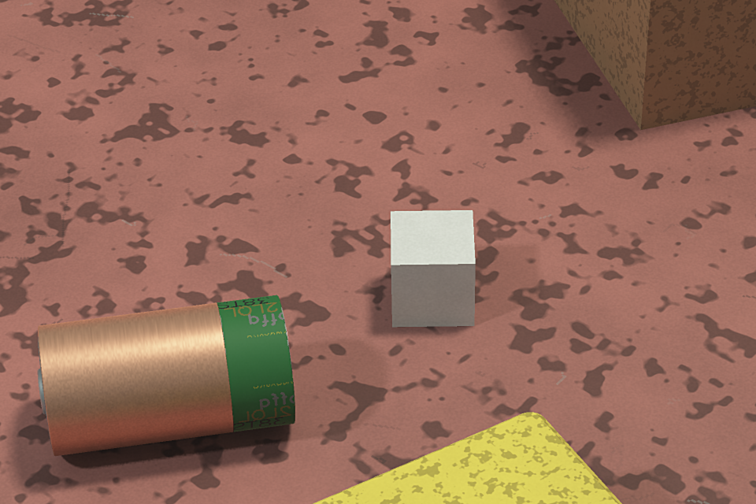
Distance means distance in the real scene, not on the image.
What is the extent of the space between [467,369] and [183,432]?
3.13 inches

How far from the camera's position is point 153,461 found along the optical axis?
0.546 meters

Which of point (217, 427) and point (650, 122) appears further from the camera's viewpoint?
point (650, 122)

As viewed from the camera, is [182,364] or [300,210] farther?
[300,210]

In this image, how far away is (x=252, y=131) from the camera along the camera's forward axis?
650 millimetres

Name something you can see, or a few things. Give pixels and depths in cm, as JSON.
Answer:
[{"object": "cube", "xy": [432, 268], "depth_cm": 56.9}]

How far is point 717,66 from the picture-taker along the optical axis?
64.0 centimetres

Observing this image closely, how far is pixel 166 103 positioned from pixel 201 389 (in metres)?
0.154

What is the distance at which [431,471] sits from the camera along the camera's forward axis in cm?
49.4

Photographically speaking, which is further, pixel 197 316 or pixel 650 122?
pixel 650 122

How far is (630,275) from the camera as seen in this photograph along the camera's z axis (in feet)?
1.958

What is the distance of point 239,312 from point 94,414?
4.4 centimetres

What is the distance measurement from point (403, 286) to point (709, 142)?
0.399ft

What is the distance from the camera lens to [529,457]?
19.55 inches

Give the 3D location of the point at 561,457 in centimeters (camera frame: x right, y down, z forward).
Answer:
(4.2, 4.7, 49.6)

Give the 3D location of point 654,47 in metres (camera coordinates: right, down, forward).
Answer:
(0.080, -0.059, 0.628)

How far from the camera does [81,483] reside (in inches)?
21.28

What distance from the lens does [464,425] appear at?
0.554 m
